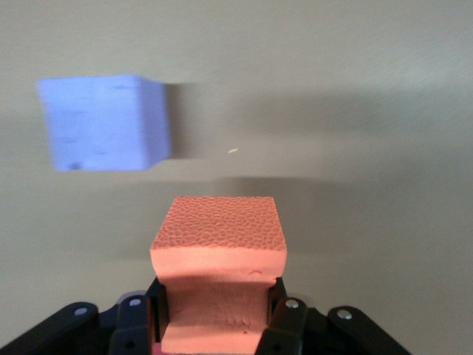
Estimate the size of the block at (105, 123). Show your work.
Actual size ≈ 8.0 cm
Endpoints: (46, 126), (167, 120)
Apparent size = √((167 − 46)² + (126 − 120)²) = 121 px
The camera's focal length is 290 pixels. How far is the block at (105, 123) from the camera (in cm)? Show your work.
Depth = focal length × actual size / apparent size = 290 × 8.0 / 121 = 19.2 cm
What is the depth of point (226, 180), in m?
0.24
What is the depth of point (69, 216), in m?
0.26
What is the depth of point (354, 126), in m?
0.23
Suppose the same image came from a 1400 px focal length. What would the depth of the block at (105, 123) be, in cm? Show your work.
Depth = focal length × actual size / apparent size = 1400 × 8.0 / 121 = 92.6 cm
